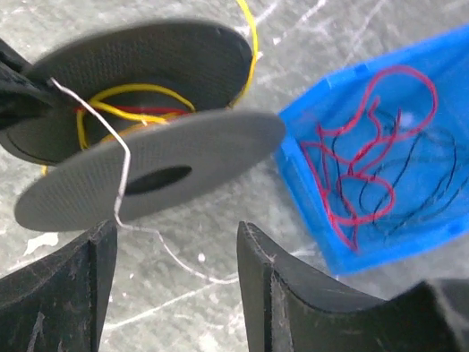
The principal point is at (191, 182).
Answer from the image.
Suppose the fingertips of the gripper sit at the origin. Along the camera axes, x right, y down, z forward, where is the black perforated spool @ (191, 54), in meters? 0.005, -0.103, 0.105
